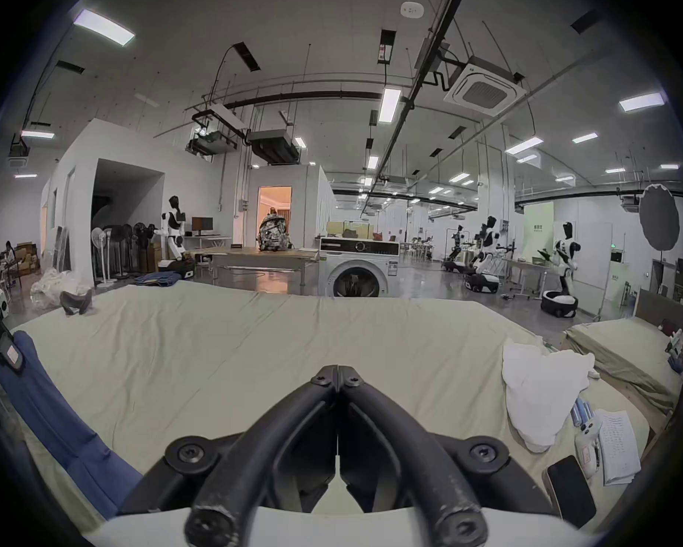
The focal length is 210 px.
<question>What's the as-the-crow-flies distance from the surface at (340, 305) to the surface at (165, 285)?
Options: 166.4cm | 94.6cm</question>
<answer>94.6cm</answer>
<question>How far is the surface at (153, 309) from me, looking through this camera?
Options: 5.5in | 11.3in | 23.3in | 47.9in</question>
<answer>23.3in</answer>
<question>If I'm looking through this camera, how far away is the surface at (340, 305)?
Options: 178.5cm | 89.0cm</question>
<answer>89.0cm</answer>
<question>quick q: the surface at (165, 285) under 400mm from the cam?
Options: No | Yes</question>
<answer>No</answer>
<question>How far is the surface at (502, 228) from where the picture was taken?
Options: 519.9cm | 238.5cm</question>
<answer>519.9cm</answer>
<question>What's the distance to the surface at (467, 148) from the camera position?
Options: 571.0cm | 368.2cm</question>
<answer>571.0cm</answer>
